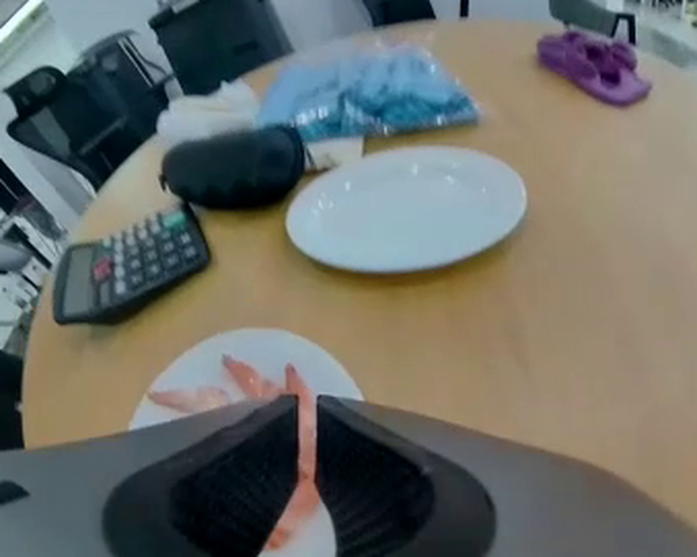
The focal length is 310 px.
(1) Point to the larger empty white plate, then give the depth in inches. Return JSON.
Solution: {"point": [406, 214], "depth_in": 8.8}
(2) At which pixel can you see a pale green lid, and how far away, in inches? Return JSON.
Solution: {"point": null, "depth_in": null}
